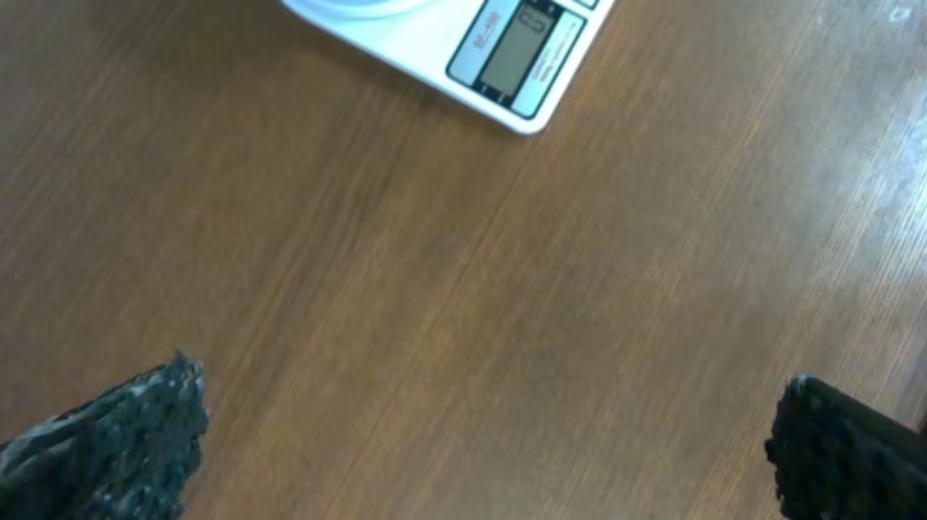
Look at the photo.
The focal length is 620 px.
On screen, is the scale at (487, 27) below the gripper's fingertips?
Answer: no
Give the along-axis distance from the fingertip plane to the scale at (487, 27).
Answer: approx. 27.5 cm
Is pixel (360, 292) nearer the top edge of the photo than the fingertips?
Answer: yes
